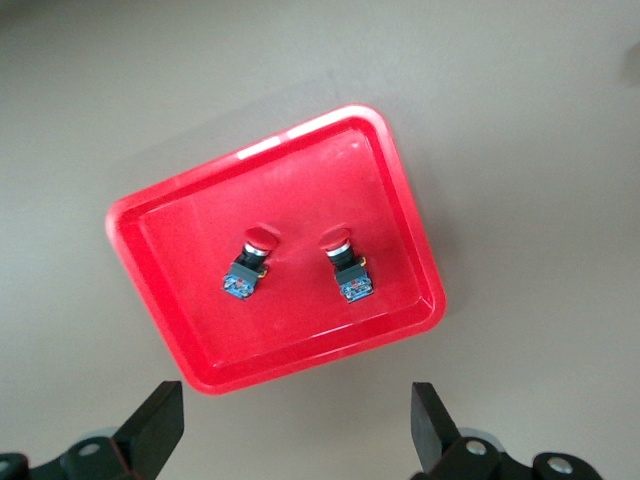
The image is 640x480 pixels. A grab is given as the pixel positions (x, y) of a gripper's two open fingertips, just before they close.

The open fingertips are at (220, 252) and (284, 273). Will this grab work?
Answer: Yes

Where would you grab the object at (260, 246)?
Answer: [[229, 252], [276, 272]]

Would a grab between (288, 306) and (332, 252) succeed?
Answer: No

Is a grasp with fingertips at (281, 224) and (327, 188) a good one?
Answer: No

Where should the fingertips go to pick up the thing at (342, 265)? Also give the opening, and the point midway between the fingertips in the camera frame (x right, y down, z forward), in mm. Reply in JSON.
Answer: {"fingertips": [[326, 273], [372, 251]], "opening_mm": 58, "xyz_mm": [30, 21, 445]}

